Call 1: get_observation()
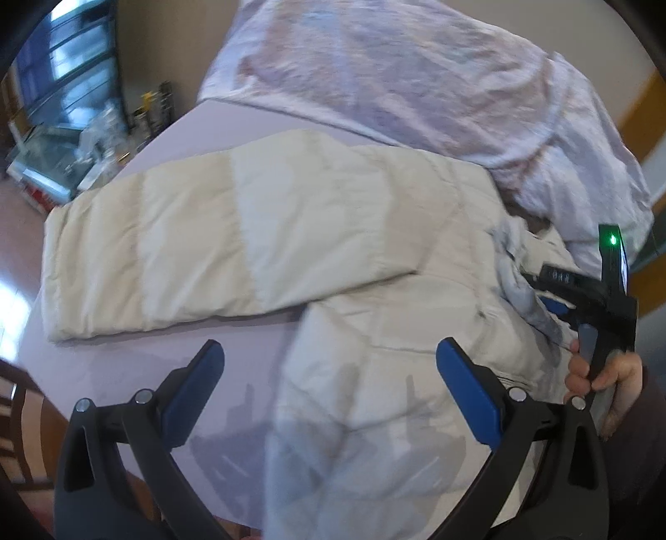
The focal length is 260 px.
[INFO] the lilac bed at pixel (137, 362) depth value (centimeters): 14.9
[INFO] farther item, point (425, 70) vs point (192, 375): point (425, 70)
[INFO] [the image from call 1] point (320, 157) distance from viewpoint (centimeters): 23.0
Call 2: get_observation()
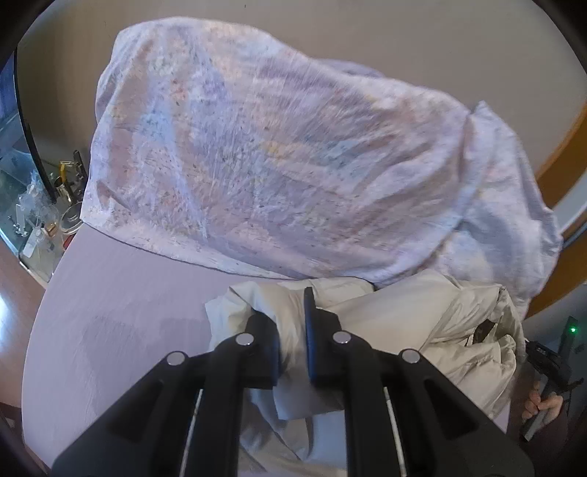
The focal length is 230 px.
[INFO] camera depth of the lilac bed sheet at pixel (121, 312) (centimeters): 22.0
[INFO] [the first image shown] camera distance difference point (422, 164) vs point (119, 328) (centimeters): 15.7
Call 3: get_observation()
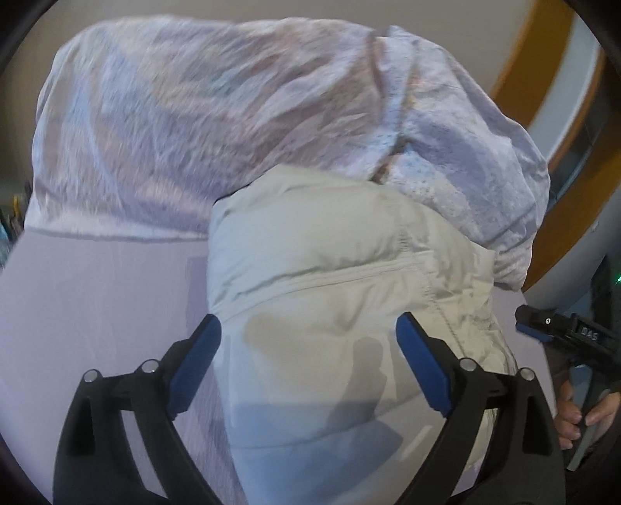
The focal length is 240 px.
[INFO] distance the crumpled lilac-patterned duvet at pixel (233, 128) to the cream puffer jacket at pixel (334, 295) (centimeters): 19.5
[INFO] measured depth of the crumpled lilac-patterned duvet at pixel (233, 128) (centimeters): 21.7
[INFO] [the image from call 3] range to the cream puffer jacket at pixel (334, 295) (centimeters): 15.2
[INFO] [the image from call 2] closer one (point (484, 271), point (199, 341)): point (199, 341)
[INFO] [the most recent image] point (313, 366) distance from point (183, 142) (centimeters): 24.3
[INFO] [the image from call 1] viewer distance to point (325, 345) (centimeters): 16.3
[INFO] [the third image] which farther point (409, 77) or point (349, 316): point (409, 77)
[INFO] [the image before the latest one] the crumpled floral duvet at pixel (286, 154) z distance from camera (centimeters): 21.3
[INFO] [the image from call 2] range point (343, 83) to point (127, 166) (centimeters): 27.5
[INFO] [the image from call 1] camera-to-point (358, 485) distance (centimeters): 11.1
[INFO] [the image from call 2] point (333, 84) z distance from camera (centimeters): 18.0
